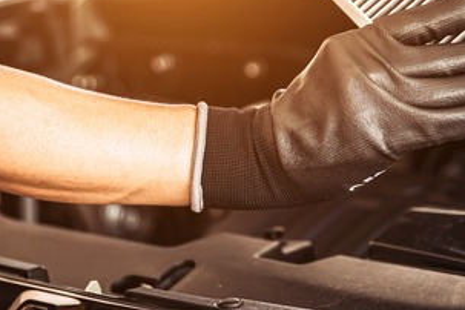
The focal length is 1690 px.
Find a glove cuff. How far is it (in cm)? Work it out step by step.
Pixel: (243, 163)
Edge pixels: (214, 108), (266, 207)
Apparent size = √((266 − 214)² + (207 − 108)²) = 112 px
Physical size ≈ 7.1 cm
Depth = focal length × physical size / apparent size = 1690 × 7.1 / 112 = 107.1 cm
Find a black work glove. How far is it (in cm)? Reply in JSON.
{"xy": [361, 108], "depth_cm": 102.1}
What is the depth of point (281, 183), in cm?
106.0
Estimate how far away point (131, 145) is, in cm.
106.0
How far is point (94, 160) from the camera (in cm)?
106.2
